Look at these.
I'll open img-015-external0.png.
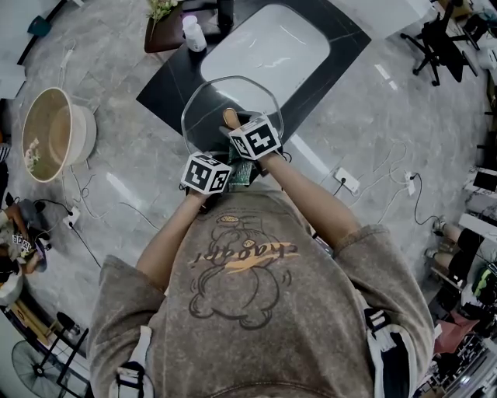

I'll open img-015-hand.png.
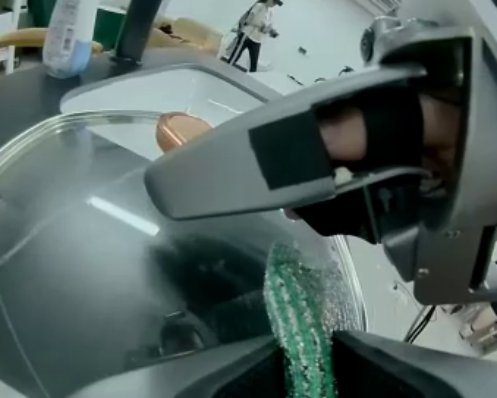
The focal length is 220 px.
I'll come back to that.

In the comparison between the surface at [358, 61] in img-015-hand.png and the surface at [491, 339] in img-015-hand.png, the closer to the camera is the surface at [491, 339] in img-015-hand.png.
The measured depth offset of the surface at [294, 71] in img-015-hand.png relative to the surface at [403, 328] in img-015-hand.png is 3.17 m.
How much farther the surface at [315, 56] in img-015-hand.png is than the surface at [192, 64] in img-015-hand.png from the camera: 3.57 m.
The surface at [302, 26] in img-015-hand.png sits 3.88 m from the camera.
